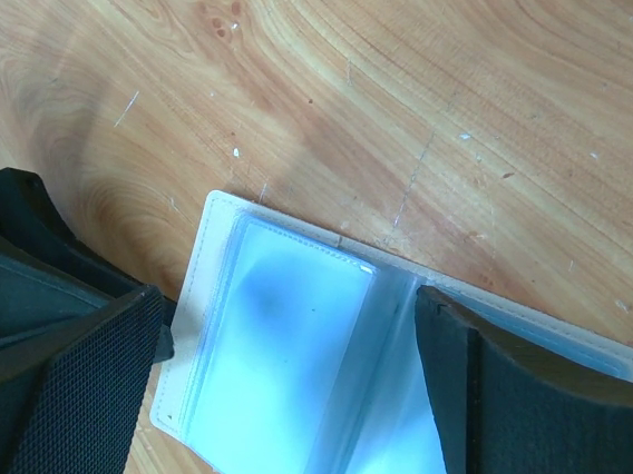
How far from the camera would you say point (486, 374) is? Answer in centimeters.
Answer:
About 9.2 centimeters
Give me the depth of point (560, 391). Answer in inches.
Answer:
About 2.7 inches
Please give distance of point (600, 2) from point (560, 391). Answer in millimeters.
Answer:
About 113 millimeters
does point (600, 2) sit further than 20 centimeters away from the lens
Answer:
No
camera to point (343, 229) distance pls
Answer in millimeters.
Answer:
About 168 millimeters
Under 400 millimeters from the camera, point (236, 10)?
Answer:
Yes
